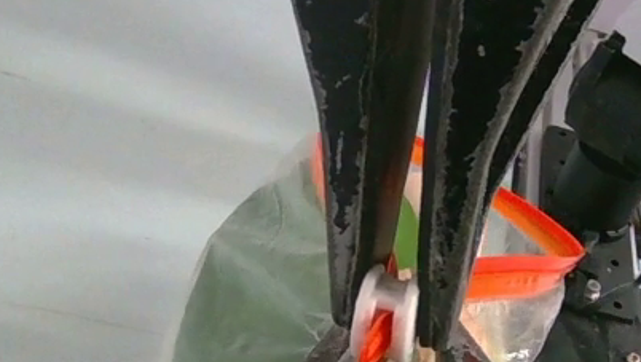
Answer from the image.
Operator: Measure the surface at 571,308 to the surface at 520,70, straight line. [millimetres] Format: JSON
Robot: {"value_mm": 392}
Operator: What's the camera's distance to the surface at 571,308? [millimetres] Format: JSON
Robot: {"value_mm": 437}
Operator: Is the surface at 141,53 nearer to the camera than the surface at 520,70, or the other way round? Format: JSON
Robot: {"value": "surface at 520,70"}
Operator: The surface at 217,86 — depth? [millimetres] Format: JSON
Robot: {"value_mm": 575}
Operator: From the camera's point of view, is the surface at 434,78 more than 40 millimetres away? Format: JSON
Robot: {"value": true}
